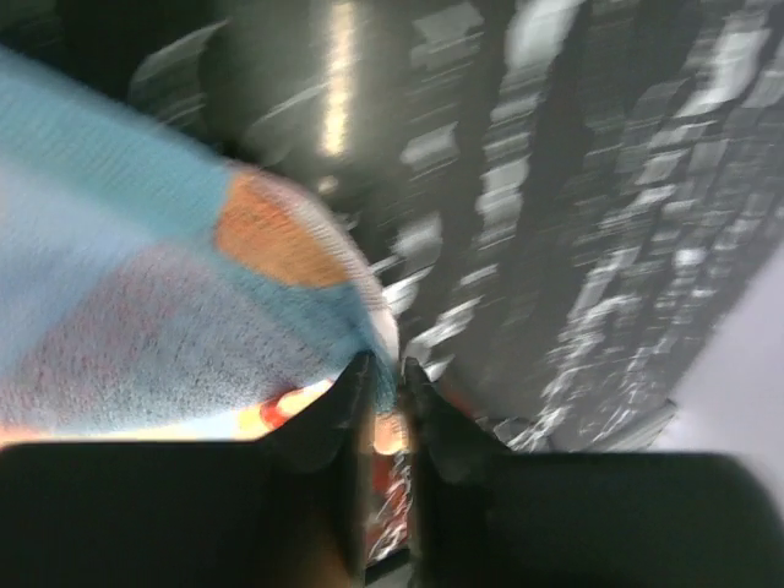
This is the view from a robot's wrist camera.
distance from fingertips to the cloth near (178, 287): 6.4 cm.
